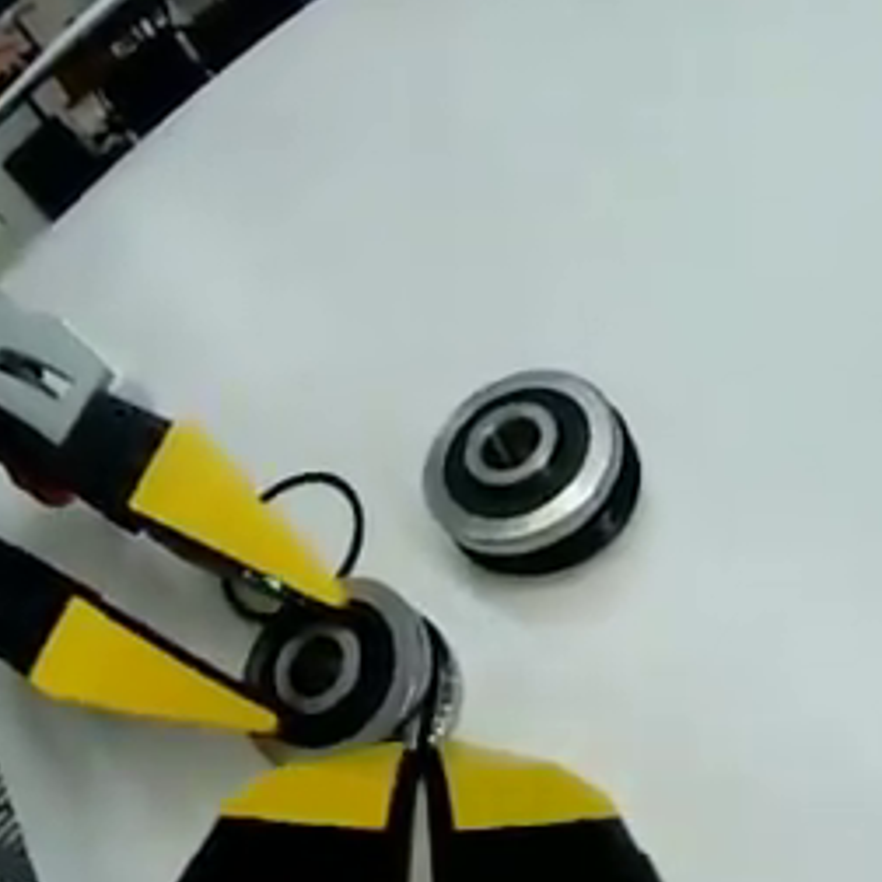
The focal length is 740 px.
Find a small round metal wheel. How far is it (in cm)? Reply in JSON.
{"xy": [537, 463], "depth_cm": 13.8}
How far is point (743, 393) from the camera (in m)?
0.148
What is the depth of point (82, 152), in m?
3.455
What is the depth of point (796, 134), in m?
0.190
